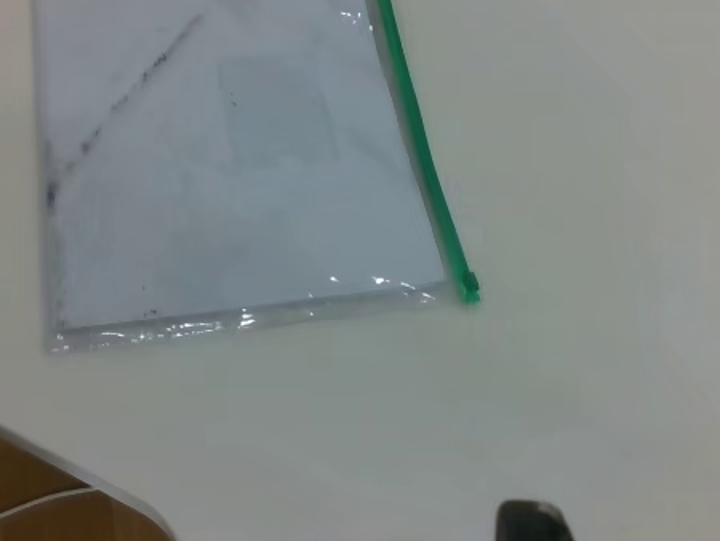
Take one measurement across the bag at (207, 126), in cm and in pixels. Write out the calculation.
Actual size: about 21.9 cm
Opposite edges: (40, 150), (394, 101)
Size in pixels = sqrt((394 - 40)^2 + (150 - 101)^2) = 357 px
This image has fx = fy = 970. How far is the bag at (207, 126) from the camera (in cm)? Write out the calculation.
Depth = focal length * actual size / size in pixels = 970 * 21.9 / 357 = 59.5 cm
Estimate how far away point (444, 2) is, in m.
0.68
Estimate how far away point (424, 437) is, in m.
0.50
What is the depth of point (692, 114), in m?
0.64
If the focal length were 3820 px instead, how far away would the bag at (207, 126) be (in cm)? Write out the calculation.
Depth = focal length * actual size / size in pixels = 3820 * 21.9 / 357 = 234.3 cm
